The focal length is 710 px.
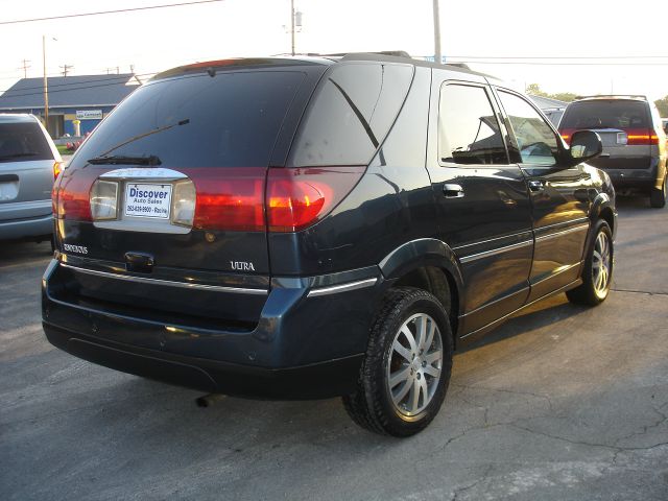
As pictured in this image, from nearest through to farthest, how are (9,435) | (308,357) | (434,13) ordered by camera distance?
(308,357), (9,435), (434,13)

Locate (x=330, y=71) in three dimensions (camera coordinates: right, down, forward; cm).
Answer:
(-2, -81, 318)

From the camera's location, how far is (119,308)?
3217 mm

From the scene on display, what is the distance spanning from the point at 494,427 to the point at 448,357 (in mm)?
407

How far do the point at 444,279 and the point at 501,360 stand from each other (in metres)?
1.12

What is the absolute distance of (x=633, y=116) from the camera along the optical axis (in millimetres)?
11844

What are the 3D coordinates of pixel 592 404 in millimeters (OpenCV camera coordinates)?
(1376, 820, 3766)

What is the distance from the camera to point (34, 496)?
295 centimetres

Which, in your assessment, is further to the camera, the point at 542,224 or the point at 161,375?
the point at 542,224

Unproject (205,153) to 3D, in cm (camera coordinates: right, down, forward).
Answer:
(-55, -41, 303)

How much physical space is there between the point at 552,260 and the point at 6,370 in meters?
3.65

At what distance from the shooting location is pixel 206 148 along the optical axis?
3.05 meters

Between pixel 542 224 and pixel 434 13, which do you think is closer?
pixel 542 224

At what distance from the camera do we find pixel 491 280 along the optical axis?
13.1 ft

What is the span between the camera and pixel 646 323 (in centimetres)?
530

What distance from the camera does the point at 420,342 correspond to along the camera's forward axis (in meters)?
3.42

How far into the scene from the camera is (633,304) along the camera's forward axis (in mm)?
5844

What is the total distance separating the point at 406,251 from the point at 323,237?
20.8 inches

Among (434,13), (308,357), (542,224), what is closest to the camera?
(308,357)

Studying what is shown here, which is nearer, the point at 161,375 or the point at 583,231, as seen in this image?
the point at 161,375

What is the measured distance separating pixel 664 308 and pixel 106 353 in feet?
14.6

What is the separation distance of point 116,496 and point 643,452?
232 cm

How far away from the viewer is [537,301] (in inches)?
185
